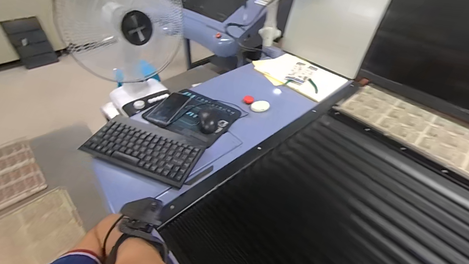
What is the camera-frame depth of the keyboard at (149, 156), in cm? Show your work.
Edge pixels: (97, 131), (193, 167)
Actual span across the view ≈ 27.1 cm
Span in the image = √((193 − 97)² + (167 − 131)²) = 103 px
Focal length ≈ 230 px
Distance from the camera = focal length × actual span ÷ span in the image = 230 × 27.1 ÷ 103 = 60.5 cm
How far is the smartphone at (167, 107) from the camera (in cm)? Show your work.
Edge pixels: (153, 123), (183, 94)
Actual span across the view ≈ 13.4 cm
Span in the image = √((183 − 153)² + (123 − 94)²) = 42 px
Distance from the camera = focal length × actual span ÷ span in the image = 230 × 13.4 ÷ 42 = 73.4 cm
